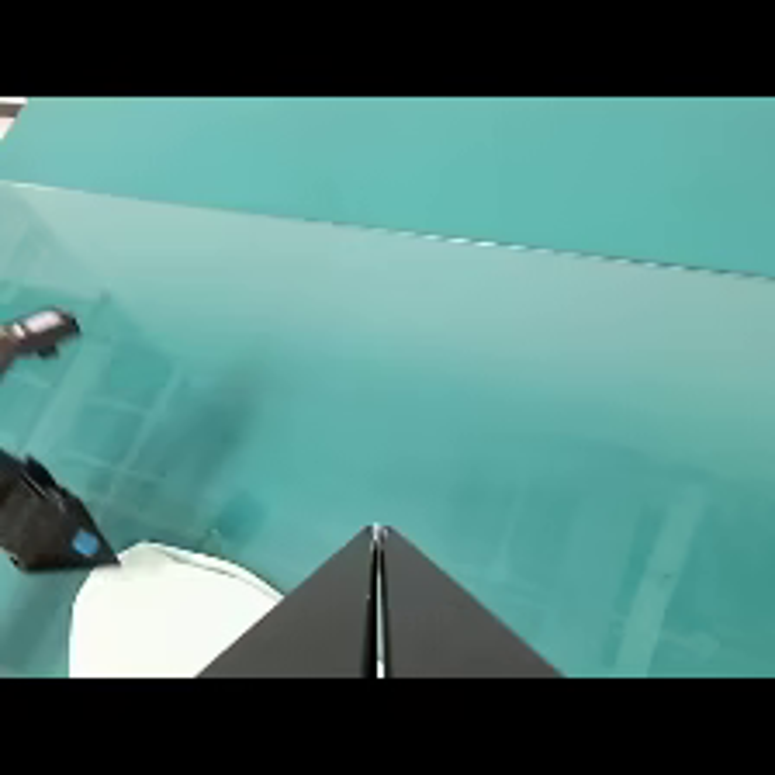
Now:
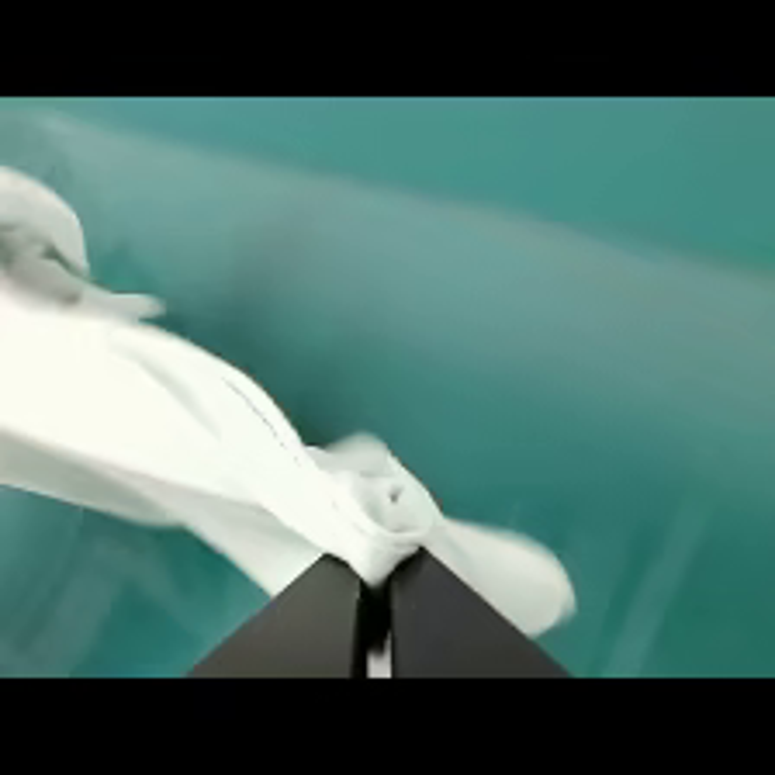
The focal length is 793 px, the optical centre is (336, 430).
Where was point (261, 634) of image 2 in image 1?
on the gripper
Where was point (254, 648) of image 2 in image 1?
on the gripper
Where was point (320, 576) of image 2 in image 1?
on the gripper
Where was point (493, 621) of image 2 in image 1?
on the gripper
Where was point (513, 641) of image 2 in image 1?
on the gripper
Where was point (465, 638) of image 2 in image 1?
on the gripper
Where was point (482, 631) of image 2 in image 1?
on the gripper
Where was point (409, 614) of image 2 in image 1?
on the gripper
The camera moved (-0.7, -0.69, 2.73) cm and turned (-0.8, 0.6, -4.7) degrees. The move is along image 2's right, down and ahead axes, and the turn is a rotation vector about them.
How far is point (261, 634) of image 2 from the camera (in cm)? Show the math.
Match in image 1: it moves with the camera, so can't triangulate
Depth ~ 11.5 cm
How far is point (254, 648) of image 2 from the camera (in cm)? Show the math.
Match in image 1: it moves with the camera, so can't triangulate
Depth ~ 11.1 cm
